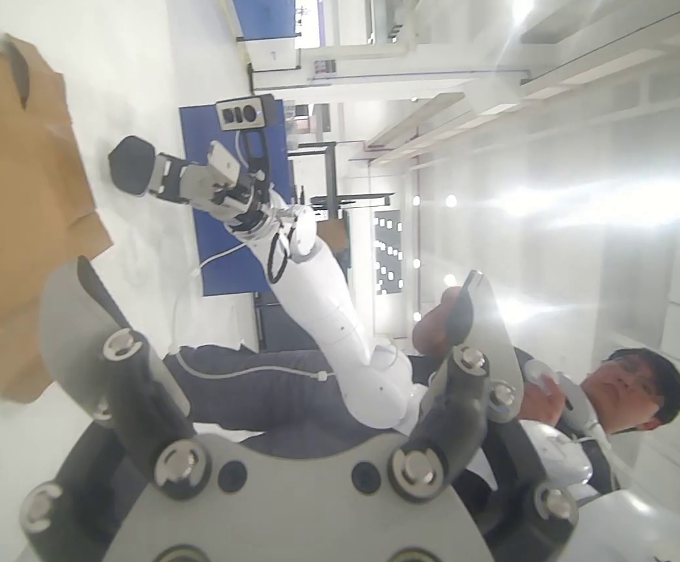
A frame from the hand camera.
Question: Is pixel (536, 269) more remote from the camera than pixel (599, 135)? Answer yes or no.
Answer: yes

Question: Any idea how far pixel (536, 269) is from pixel (381, 61)? No need to be exact. Reply in plain English.
Answer: Approximately 14 ft.

Question: Pixel (618, 147) vs pixel (537, 132), which is nearer the lens? Reply in plain English.
Answer: Pretty sure it's pixel (618, 147).

Question: Depth reading at pixel (506, 121)? No need to be exact. Reply in plain English.
Answer: Roughly 19 ft.

Question: Does pixel (103, 65) or pixel (381, 61) sit farther from the camera? Reply in plain English.
Answer: Probably pixel (381, 61).

Question: How far is pixel (599, 135) away from pixel (103, 65)? No need to be exact. Reply in plain English.
Answer: Looks like 20 ft.

